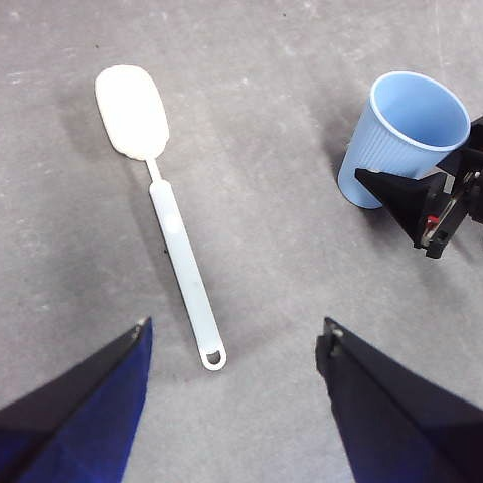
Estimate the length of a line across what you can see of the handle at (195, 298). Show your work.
True span ≈ 16.8 cm
Opposite edges: (158, 179), (217, 369)
Apparent span = sqrt((217 - 158)^2 + (369 - 179)^2) = 199 px
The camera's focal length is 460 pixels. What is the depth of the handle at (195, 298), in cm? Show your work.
Distance = focal length * true span / apparent span = 460 * 16.8 / 199 = 38.8 cm
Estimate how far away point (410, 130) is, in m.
0.414
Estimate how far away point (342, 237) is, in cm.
43.0
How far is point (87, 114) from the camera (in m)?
0.438
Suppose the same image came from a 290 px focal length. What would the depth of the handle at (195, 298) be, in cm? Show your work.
Distance = focal length * true span / apparent span = 290 * 16.8 / 199 = 24.5 cm
